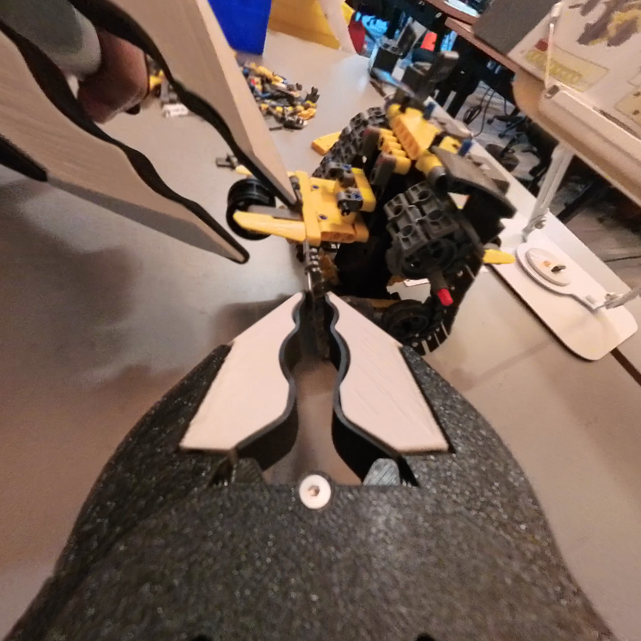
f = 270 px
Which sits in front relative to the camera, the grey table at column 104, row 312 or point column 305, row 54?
grey table at column 104, row 312
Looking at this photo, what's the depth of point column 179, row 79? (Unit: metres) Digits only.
0.083
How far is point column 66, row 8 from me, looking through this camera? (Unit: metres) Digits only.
0.095
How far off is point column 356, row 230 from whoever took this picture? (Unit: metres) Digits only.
0.158
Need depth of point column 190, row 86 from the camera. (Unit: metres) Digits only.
0.084
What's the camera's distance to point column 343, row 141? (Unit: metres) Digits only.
0.201
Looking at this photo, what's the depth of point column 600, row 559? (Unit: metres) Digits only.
0.173
